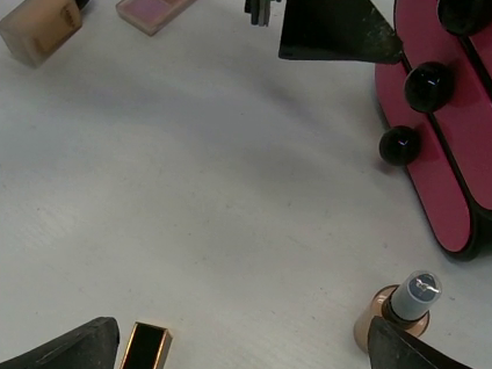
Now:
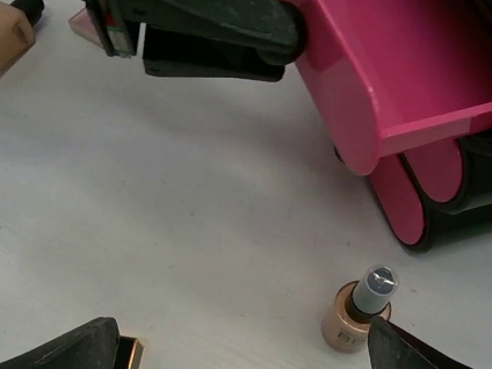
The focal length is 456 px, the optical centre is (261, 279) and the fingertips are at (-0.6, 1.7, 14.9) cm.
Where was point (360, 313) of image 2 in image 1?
[397, 319]
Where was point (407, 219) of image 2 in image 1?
[452, 226]
